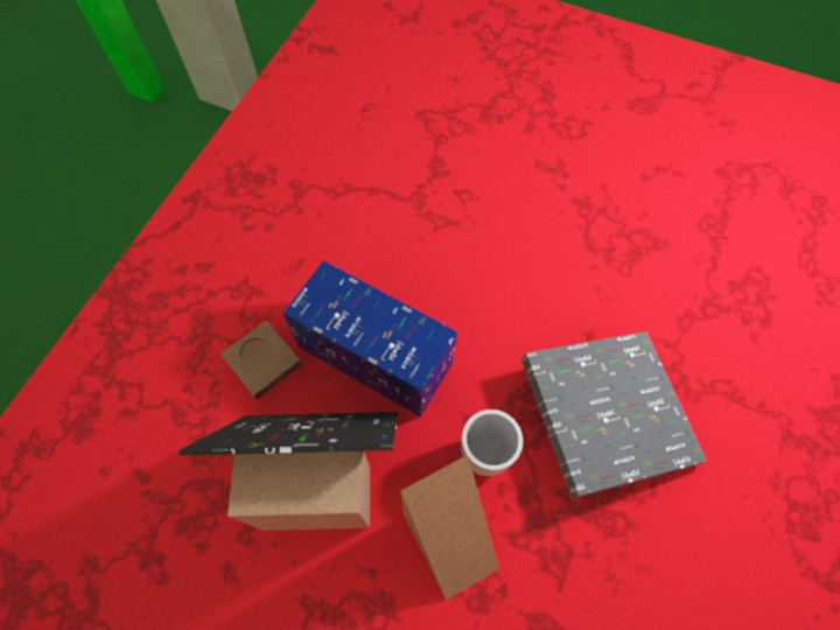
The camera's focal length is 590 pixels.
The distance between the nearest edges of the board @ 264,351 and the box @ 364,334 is 1.0cm.
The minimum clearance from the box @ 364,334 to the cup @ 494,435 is 5.1cm.
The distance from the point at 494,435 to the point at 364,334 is 17.8cm.
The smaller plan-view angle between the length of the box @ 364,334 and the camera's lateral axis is 30°.
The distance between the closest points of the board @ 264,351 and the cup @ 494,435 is 20.1cm.
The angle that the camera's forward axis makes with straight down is 25°.
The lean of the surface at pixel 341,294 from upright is 90°.
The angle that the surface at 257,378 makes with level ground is 0°.
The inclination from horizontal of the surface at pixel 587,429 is 12°.
